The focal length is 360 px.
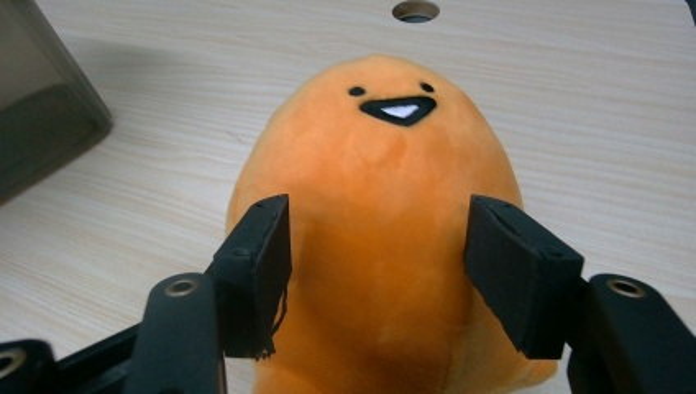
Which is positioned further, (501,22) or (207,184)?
(501,22)

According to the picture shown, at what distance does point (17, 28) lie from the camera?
0.724 ft

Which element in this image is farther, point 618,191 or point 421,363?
point 618,191

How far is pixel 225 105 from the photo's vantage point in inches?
12.13

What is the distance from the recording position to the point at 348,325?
10.0 cm

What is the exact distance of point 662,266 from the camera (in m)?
0.195

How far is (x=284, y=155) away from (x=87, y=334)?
0.173m

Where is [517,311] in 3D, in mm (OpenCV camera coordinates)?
(36, 24, 75)

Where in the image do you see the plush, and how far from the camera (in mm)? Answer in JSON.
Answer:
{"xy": [386, 140], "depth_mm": 109}

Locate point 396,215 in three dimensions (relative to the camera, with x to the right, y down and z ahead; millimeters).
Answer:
(13, 5, 98)

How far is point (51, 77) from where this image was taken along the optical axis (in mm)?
248

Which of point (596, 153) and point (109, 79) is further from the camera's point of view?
point (109, 79)

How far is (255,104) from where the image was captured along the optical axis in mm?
307

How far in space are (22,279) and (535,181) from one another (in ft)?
1.105

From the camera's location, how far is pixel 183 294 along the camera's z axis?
0.063 meters

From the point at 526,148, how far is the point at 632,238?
0.277 feet

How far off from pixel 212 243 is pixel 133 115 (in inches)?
6.53

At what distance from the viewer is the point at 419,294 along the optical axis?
9.7 centimetres
